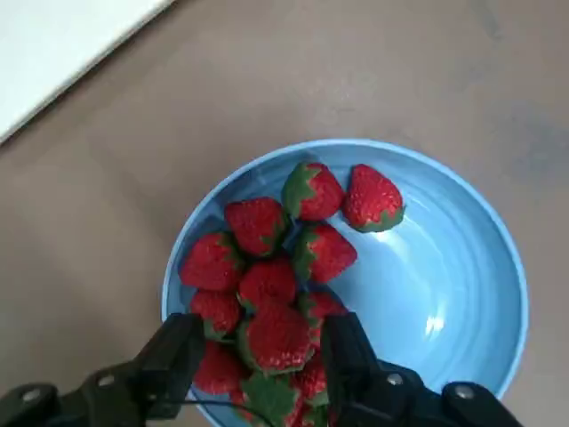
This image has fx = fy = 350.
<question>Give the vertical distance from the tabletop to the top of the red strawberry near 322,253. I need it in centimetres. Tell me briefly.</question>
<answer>Its top is 3.3 cm up.</answer>
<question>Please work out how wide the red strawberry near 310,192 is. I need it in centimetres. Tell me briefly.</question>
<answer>Roughly 2.9 cm.</answer>
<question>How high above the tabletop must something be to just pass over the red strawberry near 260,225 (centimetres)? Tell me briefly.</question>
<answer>Its top is 3.0 cm up.</answer>
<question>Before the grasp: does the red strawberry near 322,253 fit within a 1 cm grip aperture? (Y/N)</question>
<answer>N.</answer>
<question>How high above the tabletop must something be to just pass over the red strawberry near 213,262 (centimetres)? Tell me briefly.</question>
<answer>Its top is 3.1 cm up.</answer>
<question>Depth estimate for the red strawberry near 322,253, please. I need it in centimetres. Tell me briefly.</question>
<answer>17.3 cm, roughly.</answer>
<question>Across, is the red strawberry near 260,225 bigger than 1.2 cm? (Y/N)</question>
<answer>Y.</answer>
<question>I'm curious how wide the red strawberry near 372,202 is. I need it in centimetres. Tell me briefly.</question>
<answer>Approximately 2.8 cm.</answer>
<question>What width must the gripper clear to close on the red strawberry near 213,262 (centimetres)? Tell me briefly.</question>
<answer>Roughly 3.0 cm.</answer>
